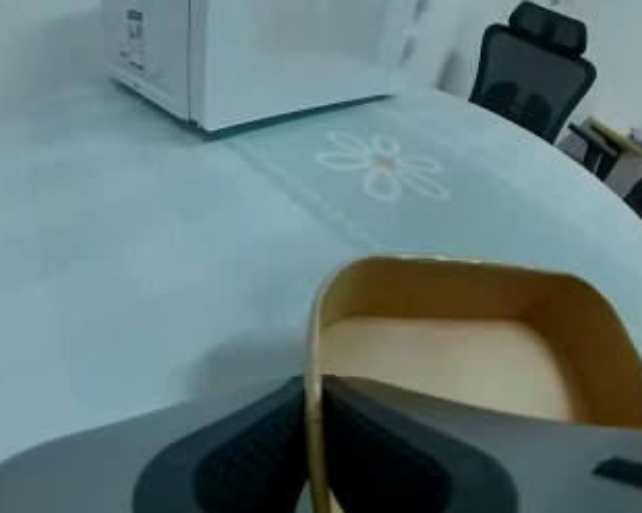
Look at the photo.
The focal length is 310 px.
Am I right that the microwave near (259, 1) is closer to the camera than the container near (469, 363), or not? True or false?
false
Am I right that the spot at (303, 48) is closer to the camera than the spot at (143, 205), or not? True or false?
false
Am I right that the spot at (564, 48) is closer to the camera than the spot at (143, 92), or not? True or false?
false
